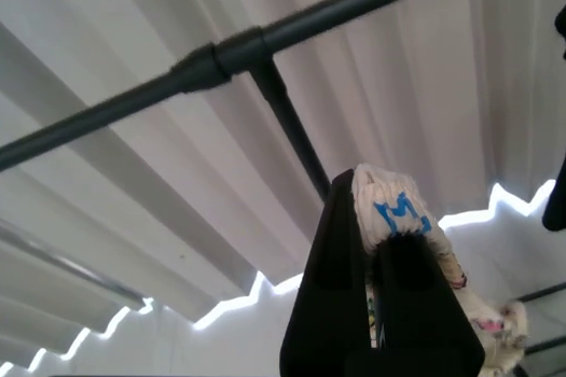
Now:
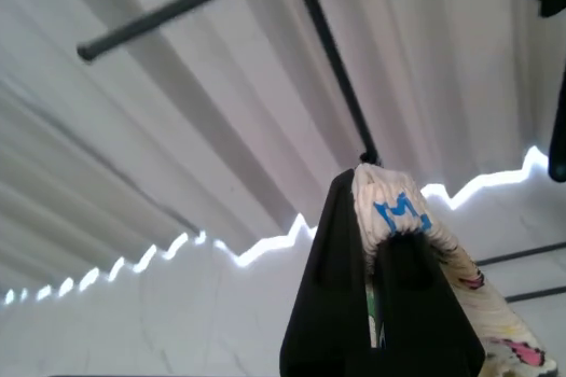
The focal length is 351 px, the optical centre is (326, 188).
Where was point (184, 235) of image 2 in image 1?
[125, 308]
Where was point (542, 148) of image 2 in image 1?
[509, 187]
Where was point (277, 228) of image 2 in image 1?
[237, 289]
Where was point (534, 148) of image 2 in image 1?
[497, 186]
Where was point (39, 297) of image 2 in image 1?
out of view
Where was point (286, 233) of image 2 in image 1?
[247, 293]
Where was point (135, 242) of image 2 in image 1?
[61, 326]
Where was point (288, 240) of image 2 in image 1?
[250, 300]
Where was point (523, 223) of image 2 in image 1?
[496, 266]
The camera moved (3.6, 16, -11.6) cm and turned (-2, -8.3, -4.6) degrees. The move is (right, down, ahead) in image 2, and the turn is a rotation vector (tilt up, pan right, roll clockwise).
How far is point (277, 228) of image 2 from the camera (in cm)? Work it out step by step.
Same point in image 1: (237, 289)
Lens distortion: small
Without the rotation = (237, 289) rotated by (2, 8.3, 4.6) degrees = (283, 268)
Disparity in y = 268 - 228 = 40 px
Pixels from centre = 268 - 188 = 80 px
Depth = (focal length * move down - pixels from centre * move ahead) / disparity = (351 * 16 - 80 * (-11.6)) / 40 = (5616 - (-928)) / 40 = 6544 / 40 = 163.6 cm
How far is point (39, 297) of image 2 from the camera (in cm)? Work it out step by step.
Same point in image 1: out of view, so can't triangulate
Depth by eye: about 192.4 cm
